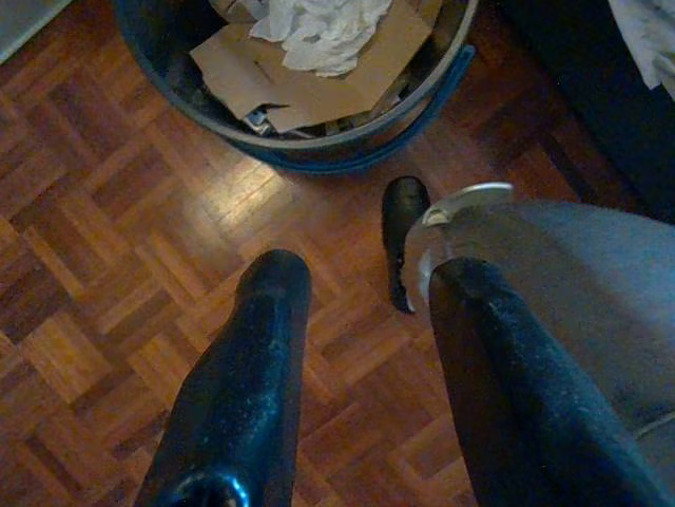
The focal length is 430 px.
Q1. Of the point at (443, 75) and the point at (74, 483), which one is farther from the camera?
A) the point at (443, 75)
B) the point at (74, 483)
A1. B

Q2. Looking at this photo, is the point at (387, 179) or the point at (252, 109) farther from where the picture was taken?
A) the point at (387, 179)
B) the point at (252, 109)
A2. A

Q3. Based on this photo, what's the distance between the point at (252, 109) and the point at (407, 483)?
A) 58.9 cm
B) 94.9 cm
A3. A

Q4. The point at (74, 483) is how far from the point at (387, 179)?
A) 69.7 cm
B) 36.0 cm
A4. A

Q5. From the point at (69, 134), how far is the point at (519, 385)?
A) 74.2 cm
B) 123.1 cm
A5. A

Q6. The point at (519, 385) or the point at (69, 134), which one's closer?
A) the point at (519, 385)
B) the point at (69, 134)
A6. A

